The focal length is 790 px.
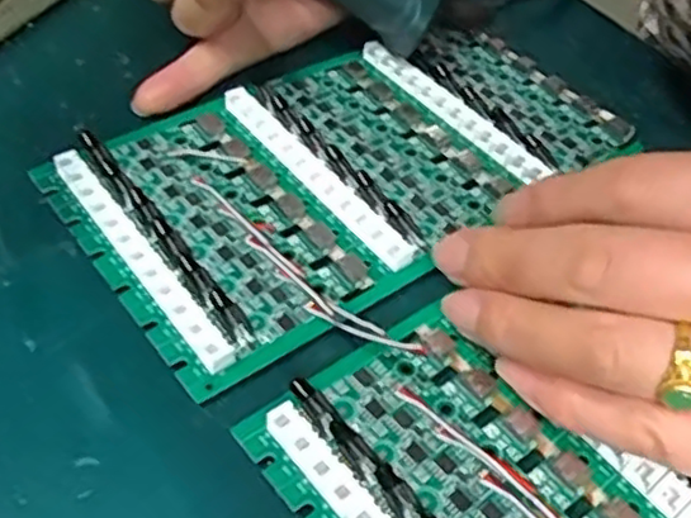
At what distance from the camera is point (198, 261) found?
0.236 metres

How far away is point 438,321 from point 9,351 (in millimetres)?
119

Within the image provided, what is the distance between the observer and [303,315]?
0.740 ft

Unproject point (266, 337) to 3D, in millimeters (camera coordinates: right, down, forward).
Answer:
(-22, 22, 221)

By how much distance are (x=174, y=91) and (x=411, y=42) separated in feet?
0.288

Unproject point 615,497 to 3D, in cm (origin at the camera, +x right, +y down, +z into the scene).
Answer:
(6.7, 5.9, 19.4)

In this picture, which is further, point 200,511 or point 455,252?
point 455,252

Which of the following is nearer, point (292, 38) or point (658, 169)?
point (658, 169)

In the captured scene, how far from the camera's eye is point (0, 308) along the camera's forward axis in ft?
0.741

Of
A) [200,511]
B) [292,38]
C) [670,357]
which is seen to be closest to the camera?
[670,357]

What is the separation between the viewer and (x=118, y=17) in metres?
0.331

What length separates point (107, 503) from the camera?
190mm

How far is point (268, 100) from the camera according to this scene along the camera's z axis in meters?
0.284

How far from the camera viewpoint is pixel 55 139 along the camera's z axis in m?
0.278

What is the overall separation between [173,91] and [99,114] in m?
0.028

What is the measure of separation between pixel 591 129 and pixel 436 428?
0.146 metres

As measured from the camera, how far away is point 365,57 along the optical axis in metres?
0.312

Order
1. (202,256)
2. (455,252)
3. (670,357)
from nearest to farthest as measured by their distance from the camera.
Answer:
(670,357) → (455,252) → (202,256)

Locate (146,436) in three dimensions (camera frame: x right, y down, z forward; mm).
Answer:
(-50, 45, 202)

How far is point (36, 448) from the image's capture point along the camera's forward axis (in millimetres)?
198

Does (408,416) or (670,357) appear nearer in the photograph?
(670,357)

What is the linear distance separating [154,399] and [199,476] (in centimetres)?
2.6

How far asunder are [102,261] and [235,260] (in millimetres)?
39
